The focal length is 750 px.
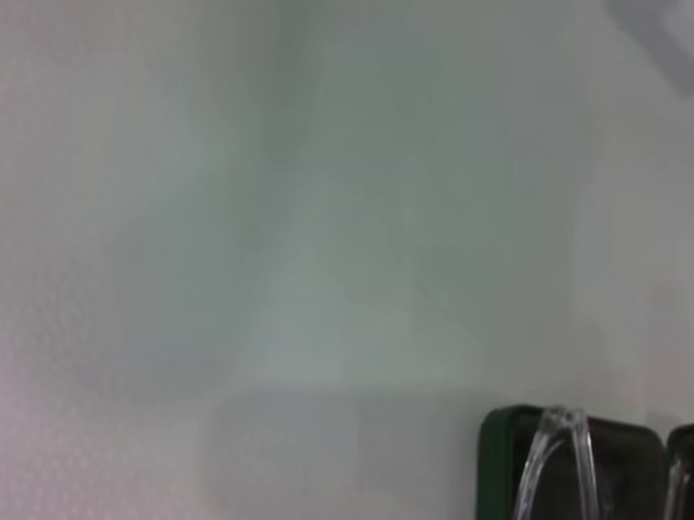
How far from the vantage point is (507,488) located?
238mm

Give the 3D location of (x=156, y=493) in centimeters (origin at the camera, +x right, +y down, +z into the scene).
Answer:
(-5.2, 6.3, 20.6)

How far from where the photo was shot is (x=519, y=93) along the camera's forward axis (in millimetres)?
311

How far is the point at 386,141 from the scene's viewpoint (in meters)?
0.274

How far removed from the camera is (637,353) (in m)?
0.298

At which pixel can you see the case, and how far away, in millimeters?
[506,474], 239 millimeters

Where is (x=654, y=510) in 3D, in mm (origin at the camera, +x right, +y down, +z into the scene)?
(104, 84, 257)

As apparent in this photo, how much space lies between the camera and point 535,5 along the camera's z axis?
1.086 ft

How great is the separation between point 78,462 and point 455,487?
117mm

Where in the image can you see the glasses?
(585,466)

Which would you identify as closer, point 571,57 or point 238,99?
point 238,99

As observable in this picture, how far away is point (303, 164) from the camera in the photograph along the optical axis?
256mm

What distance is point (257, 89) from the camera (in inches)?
10.09

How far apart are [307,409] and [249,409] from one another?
1.9cm

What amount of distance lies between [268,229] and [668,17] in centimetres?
24.7

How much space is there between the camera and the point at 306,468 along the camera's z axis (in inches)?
8.92

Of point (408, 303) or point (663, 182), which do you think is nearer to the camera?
point (408, 303)

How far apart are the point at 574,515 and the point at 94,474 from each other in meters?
0.147

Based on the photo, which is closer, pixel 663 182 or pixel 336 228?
pixel 336 228
